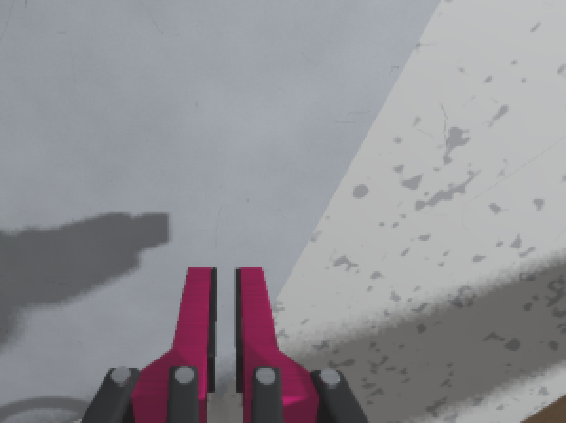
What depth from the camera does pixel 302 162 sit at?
0.621 feet

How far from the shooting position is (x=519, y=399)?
12.23 inches

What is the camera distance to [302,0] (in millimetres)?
151

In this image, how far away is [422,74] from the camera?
0.175m

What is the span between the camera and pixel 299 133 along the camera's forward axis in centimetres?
18.1

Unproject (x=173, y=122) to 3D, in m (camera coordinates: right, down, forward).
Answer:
(-0.043, -0.035, 0.171)

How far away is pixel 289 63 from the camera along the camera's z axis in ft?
0.537

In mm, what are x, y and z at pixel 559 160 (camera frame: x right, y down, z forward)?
(111, -22, 206)

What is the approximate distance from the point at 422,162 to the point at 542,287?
10.5 cm

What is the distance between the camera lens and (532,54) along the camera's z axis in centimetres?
17.6

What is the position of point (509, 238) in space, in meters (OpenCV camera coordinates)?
(0.102, 0.011, 0.229)

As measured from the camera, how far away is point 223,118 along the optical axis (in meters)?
0.173

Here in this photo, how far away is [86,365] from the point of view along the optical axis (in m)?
0.252
